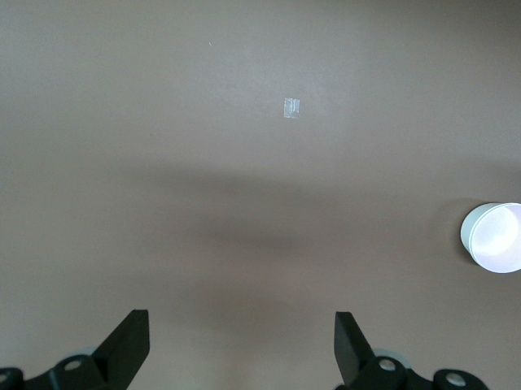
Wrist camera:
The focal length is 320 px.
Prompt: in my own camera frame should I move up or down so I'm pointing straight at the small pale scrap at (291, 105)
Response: Up

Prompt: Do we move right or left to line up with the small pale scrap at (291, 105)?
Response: Right

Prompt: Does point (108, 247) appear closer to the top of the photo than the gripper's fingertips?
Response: Yes

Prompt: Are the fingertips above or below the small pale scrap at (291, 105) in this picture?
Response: Below

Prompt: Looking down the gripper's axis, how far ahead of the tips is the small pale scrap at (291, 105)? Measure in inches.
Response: 14.5 inches

